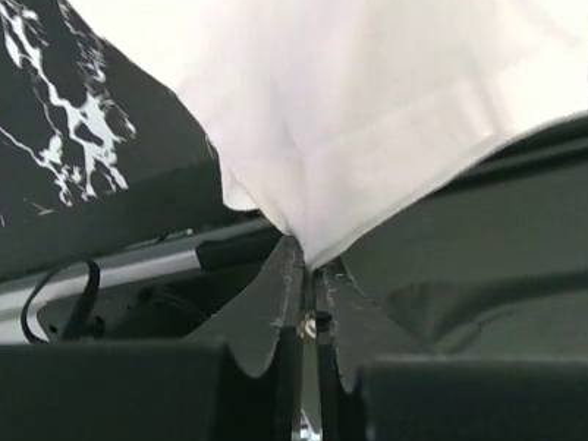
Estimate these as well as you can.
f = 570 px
### Do you think point (46, 251) or point (214, 191) is closer to the camera?
point (214, 191)

### Camera distance of point (310, 384)? Give it in inches.
about 12.1 in

### Which sits closer to the camera, point (266, 63) or point (156, 109), in this frame?
point (266, 63)

### Estimate depth: point (255, 317). Give it in inches.
about 3.7 in

### the depth at point (531, 391)? Give it in inches.
about 1.3 in

### Measure the straight-line distance from point (266, 63) to point (156, 109). Give it in inches.
about 3.1 in

